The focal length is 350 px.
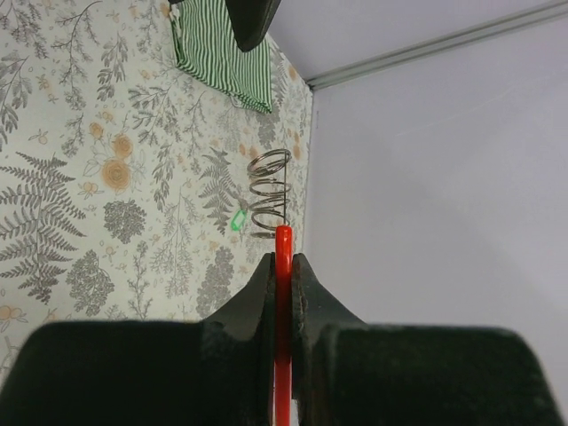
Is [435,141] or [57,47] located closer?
[57,47]

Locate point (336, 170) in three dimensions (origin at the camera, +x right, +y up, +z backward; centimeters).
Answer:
(13.4, 12.5, -94.1)

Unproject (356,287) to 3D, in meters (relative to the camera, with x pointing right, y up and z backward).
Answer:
(0.162, -0.164, -0.812)

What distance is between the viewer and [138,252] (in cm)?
46.3

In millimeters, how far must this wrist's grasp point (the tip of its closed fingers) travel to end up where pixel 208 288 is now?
454

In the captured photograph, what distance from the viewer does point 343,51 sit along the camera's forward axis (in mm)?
952

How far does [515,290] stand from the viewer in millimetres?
653

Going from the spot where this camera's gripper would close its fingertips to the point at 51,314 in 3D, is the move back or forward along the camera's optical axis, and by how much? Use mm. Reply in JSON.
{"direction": "forward", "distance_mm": 215}

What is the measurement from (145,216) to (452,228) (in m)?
0.614

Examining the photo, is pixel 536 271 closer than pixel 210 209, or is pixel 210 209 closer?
pixel 210 209

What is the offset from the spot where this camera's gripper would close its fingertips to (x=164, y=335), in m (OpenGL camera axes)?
(-0.011, 0.007, 0.115)

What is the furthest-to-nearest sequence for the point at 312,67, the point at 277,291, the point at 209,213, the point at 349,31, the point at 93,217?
the point at 312,67 > the point at 349,31 > the point at 209,213 > the point at 93,217 > the point at 277,291

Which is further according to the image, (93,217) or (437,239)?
(437,239)

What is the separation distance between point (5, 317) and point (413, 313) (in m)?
0.679

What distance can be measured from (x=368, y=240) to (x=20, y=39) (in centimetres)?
71.1

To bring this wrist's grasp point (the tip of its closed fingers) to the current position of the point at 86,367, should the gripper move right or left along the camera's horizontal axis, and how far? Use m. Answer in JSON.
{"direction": "left", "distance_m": 0.018}

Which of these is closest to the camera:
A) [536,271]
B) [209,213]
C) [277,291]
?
[277,291]

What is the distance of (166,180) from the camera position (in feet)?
1.697

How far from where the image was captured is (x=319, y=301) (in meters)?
0.092

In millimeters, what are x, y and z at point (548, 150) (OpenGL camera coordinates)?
(530, 135, -697)

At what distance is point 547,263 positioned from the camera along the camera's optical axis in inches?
25.25

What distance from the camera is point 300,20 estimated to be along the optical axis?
0.869 meters

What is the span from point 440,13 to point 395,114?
0.246 meters

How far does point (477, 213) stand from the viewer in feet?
2.389

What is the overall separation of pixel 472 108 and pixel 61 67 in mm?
807

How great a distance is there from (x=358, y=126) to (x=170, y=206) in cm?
61.3

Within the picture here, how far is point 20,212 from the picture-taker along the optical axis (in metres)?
0.349
